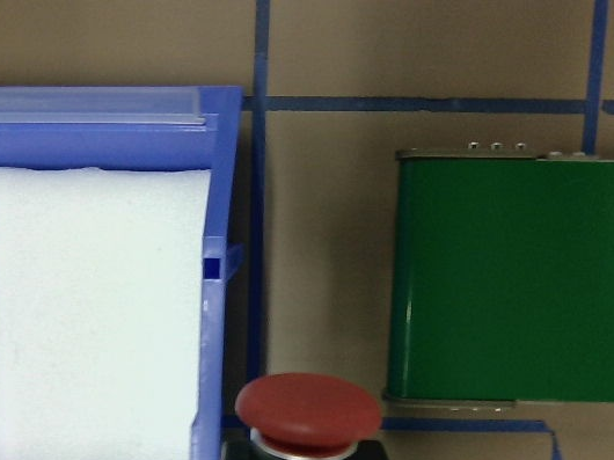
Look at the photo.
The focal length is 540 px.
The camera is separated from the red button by 15 cm.
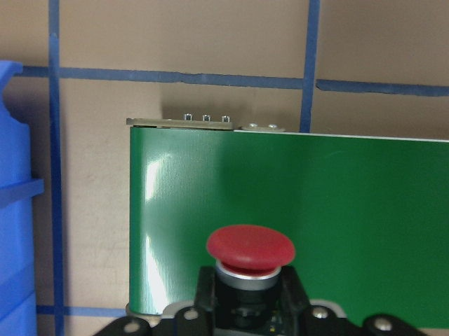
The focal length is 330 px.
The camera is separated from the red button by 15 cm.
